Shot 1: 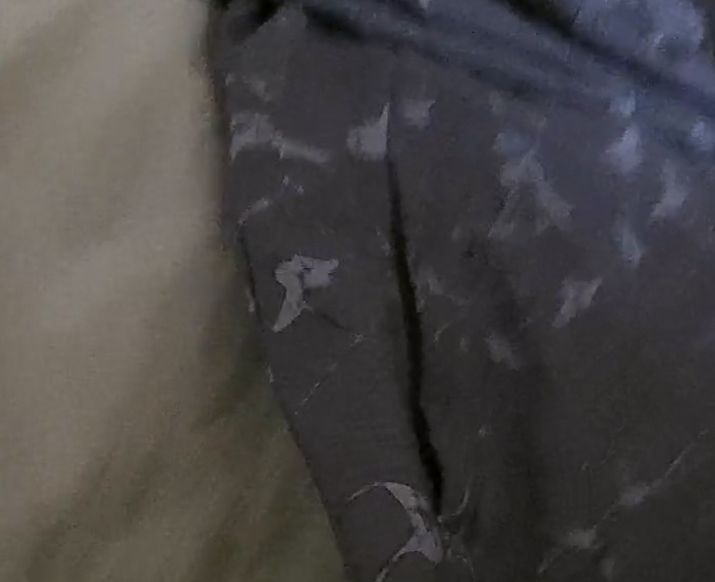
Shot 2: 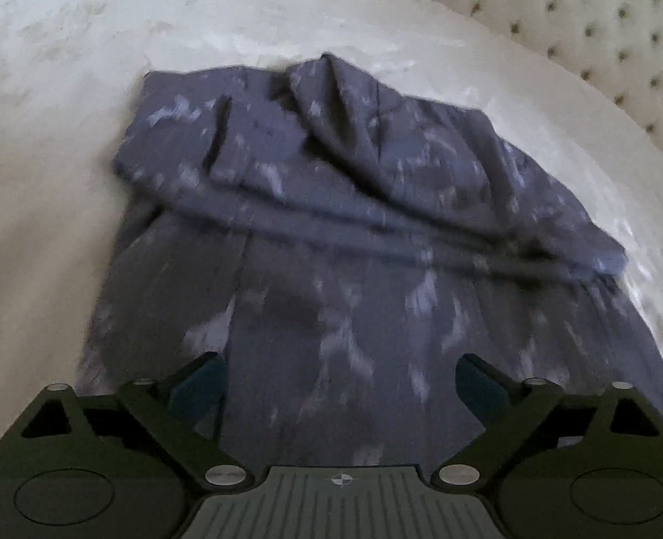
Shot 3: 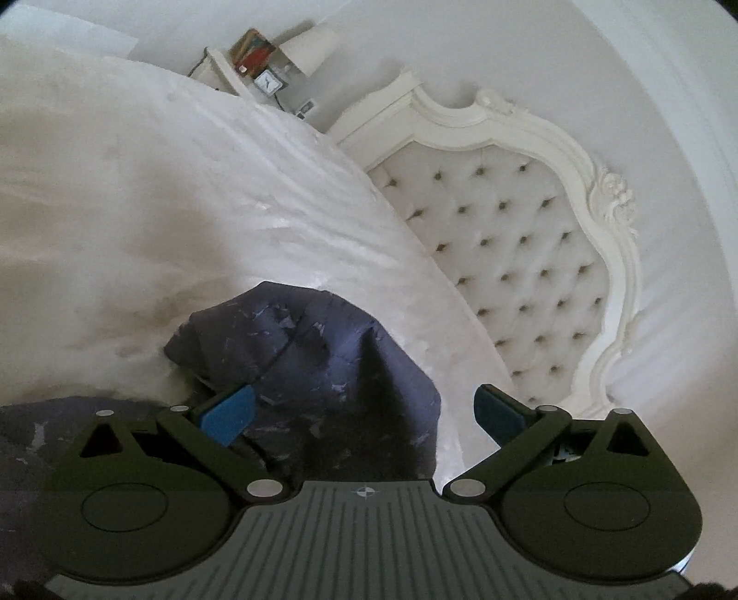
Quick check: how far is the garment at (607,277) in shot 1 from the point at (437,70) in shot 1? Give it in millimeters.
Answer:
126
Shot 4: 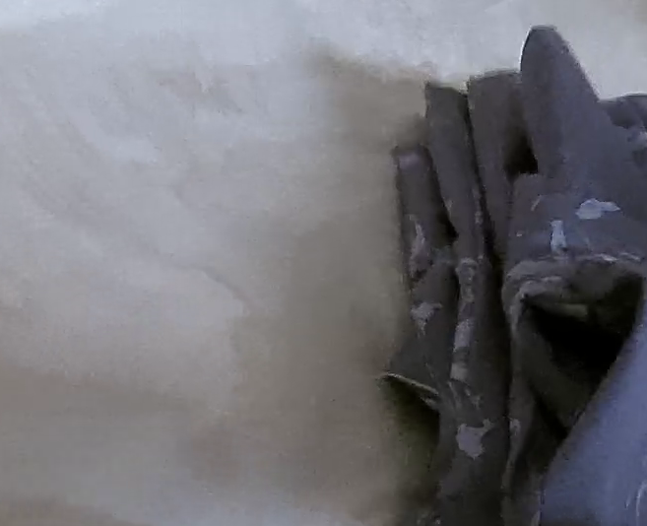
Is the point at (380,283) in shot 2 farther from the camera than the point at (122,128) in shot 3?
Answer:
no
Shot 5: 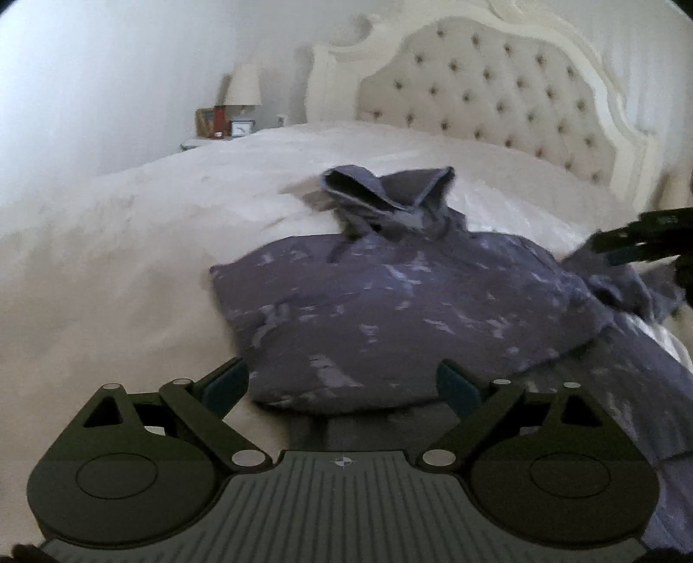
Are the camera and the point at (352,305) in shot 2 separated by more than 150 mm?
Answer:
yes
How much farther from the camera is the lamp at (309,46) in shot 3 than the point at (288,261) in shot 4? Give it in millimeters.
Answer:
857
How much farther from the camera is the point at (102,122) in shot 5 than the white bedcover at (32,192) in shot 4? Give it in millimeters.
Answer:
637
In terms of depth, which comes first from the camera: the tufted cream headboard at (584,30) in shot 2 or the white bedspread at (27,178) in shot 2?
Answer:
white bedspread
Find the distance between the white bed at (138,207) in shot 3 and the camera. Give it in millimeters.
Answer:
301
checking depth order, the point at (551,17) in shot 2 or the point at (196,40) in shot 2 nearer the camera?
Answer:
point at (196,40) in shot 2
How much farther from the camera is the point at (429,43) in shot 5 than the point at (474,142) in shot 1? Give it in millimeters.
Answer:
826
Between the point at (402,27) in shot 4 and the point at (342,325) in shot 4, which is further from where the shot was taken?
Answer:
point at (402,27) in shot 4
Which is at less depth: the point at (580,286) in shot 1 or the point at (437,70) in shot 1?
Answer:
point at (580,286) in shot 1
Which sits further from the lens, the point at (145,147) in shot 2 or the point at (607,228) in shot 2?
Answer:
point at (607,228) in shot 2
